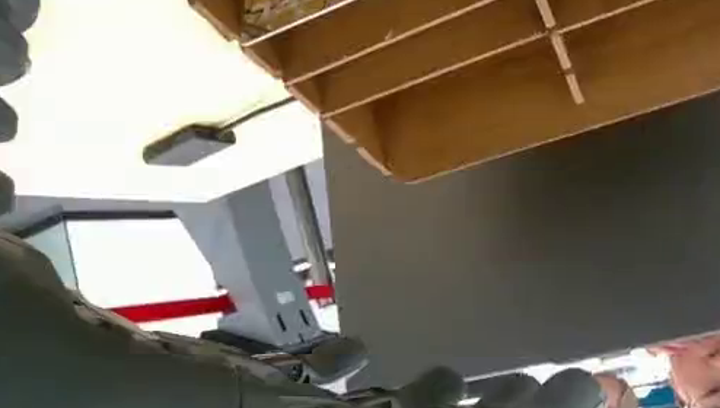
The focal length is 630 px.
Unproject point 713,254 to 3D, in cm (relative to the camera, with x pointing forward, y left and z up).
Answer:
(29.4, -17.6, -2.5)

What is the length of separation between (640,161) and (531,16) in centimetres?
12.9

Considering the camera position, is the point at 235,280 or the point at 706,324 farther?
the point at 235,280

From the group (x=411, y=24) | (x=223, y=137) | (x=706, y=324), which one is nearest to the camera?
(x=411, y=24)

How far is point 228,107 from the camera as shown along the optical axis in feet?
1.80

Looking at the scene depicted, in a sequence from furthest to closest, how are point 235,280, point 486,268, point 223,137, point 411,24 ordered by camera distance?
point 235,280 > point 223,137 > point 486,268 > point 411,24

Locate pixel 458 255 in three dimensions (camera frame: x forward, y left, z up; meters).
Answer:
(0.362, -0.058, -0.030)

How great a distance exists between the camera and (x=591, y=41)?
27.5 centimetres

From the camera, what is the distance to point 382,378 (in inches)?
14.63

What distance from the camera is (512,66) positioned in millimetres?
290

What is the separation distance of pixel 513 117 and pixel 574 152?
7.3cm

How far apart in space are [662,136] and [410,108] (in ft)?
0.45

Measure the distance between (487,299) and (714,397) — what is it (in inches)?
21.98

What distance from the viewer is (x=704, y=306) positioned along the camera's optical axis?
290mm

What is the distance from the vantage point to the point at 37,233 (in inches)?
142.12

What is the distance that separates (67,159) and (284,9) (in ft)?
1.54

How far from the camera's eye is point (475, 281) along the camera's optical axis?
1.160 ft

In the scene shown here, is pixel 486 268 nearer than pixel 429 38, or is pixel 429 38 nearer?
pixel 429 38

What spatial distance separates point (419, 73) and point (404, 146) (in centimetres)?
5.9

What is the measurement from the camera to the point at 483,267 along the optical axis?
35.3cm

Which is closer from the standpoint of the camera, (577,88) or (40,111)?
(577,88)

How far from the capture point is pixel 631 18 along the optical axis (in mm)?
269

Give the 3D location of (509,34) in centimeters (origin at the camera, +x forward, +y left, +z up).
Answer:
(24.0, -5.8, 6.6)
